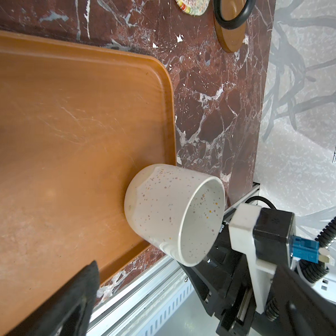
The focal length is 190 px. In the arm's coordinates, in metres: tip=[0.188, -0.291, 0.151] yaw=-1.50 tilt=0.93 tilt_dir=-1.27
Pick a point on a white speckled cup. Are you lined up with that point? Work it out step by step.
White speckled cup: pixel (164, 209)
Where the gripper would land, going straight down: (63, 200)
Offset right in the picture ≈ 0.051 m
Offset up in the picture ≈ -0.006 m
Picture right, in the arm's axes = (cos(yaw), sin(yaw)) = (cos(-1.50), sin(-1.50)) = (0.071, -0.997)
Picture up, in the arm's axes = (-sin(yaw), cos(yaw)) = (0.997, 0.071)
Move = offset right * picture right + offset up * picture up = 0.051 * (0.071, -0.997) + (-0.006) * (0.997, 0.071) = (-0.002, -0.051) m
Goal = tip + move = (0.188, -0.291) + (-0.002, -0.051) = (0.186, -0.342) m
Length of the move = sqrt((-0.002)^2 + (-0.051)^2) = 0.051 m
Lined up (within 0.02 m)? 0.051 >= 0.02, so no
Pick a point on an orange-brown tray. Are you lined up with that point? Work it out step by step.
Orange-brown tray: pixel (34, 131)
Where the gripper would land, going straight down: (63, 200)
Offset right in the picture ≈ -0.012 m
Offset up in the picture ≈ 0.060 m
Picture right, in the arm's axes = (cos(yaw), sin(yaw)) = (cos(-1.50), sin(-1.50)) = (0.071, -0.997)
Picture up, in the arm's axes = (-sin(yaw), cos(yaw)) = (0.997, 0.071)
Move = offset right * picture right + offset up * picture up = -0.012 * (0.071, -0.997) + 0.060 * (0.997, 0.071) = (0.059, 0.016) m
Goal = tip + move = (0.188, -0.291) + (0.059, 0.016) = (0.247, -0.275) m
Length of the move = sqrt(0.059^2 + 0.016^2) = 0.061 m
Lined up (within 0.02 m)? 0.061 >= 0.02, so no
